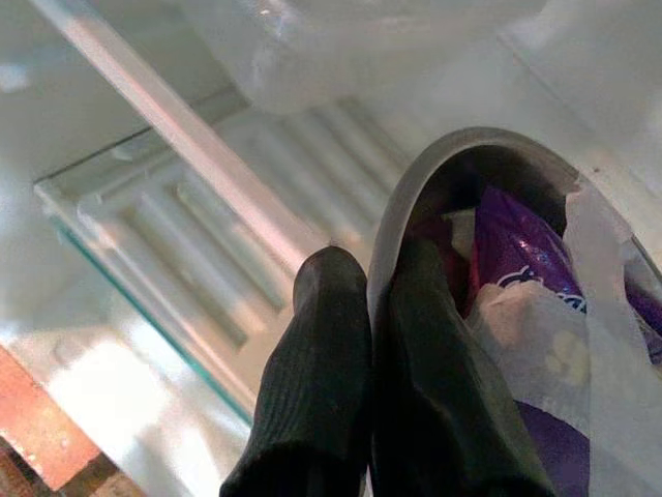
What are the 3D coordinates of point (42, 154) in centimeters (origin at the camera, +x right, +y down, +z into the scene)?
(-16.7, -5.3, 24.3)

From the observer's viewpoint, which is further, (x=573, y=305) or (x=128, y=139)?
(x=128, y=139)

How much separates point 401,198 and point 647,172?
243 mm

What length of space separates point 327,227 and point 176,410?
10.17 inches

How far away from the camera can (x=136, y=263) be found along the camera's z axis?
25.8cm

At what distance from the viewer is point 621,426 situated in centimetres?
9.4

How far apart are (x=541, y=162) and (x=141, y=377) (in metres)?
0.416

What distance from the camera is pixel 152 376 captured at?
0.423 meters

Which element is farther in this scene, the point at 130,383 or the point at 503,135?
the point at 130,383

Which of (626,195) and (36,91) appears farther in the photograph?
(626,195)

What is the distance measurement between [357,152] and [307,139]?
44 millimetres

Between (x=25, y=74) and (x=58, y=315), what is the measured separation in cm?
29.3

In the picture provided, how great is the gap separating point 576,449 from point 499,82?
25.8 cm

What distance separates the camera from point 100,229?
258 millimetres

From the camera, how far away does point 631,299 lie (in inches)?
5.98

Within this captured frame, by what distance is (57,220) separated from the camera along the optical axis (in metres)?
0.256

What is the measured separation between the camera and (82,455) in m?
0.541

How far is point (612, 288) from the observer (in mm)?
133

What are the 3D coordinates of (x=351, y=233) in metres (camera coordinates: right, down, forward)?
(0.016, -0.009, 0.322)

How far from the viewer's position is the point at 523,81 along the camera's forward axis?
274mm

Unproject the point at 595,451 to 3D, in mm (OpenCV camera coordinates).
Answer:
(56, 44, 88)

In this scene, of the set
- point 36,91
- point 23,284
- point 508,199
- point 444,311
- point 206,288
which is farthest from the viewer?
point 23,284

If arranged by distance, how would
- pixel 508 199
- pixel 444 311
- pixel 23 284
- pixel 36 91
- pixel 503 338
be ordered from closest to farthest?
1. pixel 444 311
2. pixel 503 338
3. pixel 508 199
4. pixel 36 91
5. pixel 23 284
